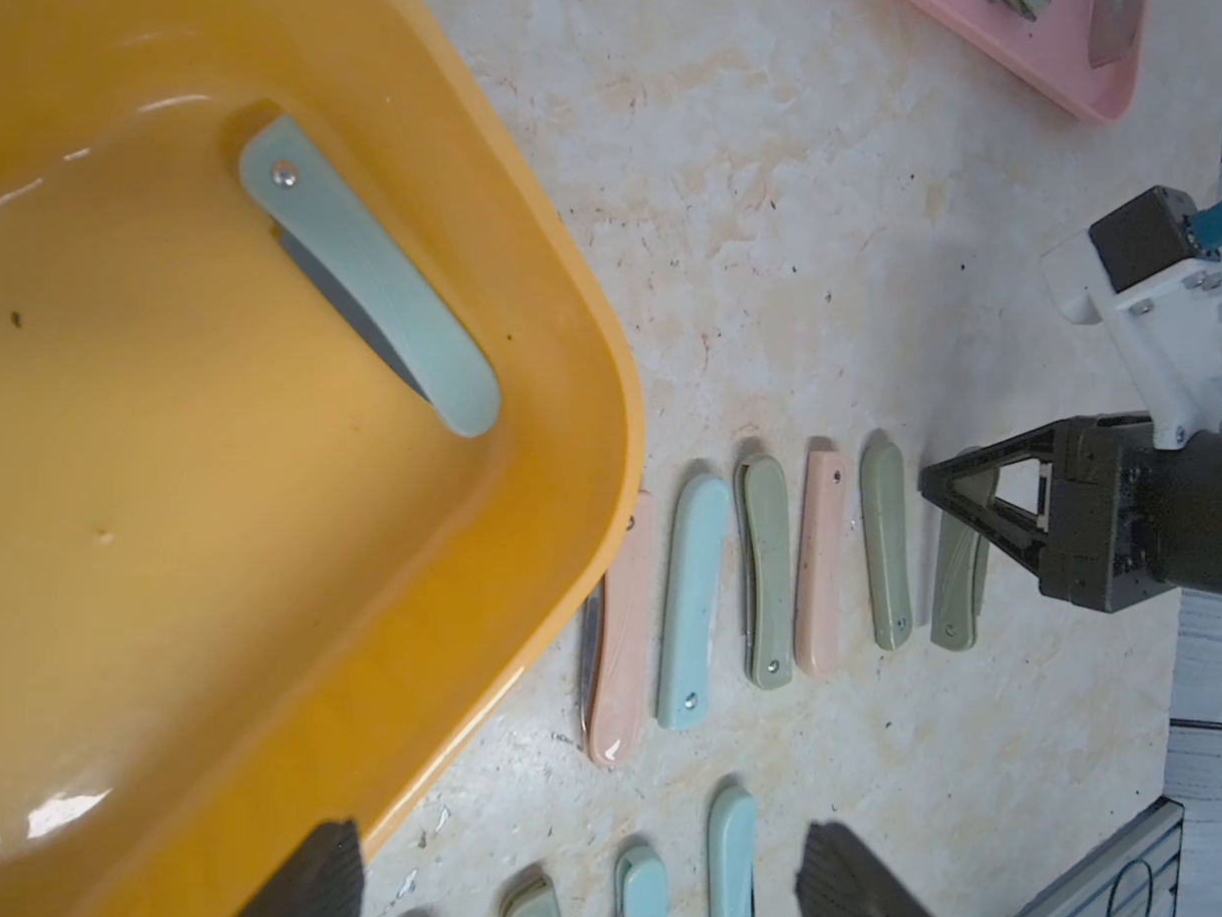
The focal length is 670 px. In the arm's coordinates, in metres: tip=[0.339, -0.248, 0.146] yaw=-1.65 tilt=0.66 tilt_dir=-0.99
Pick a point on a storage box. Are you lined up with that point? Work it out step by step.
Storage box: at (544, 315)
Going straight down, the gripper lands at: (333, 597)
Gap right in the image ≈ 0.047 m
Gap up in the image ≈ 0.078 m
Image right, in the arm's axes = (cos(yaw), sin(yaw)) = (cos(-1.65), sin(-1.65)) = (-0.079, -0.997)
Image up, in the arm's axes = (-sin(yaw), cos(yaw)) = (0.997, -0.079)
Move = gap right · image right + gap up · image up = 0.047 · (-0.079, -0.997) + 0.078 · (0.997, -0.079) = (0.074, -0.053) m
Goal = tip + move = (0.339, -0.248) + (0.074, -0.053) = (0.413, -0.301) m
Length of the move = √(0.074² + (-0.053)²) = 0.091 m
Lined up (within 0.02 m)? 0.091 ≥ 0.02, so no
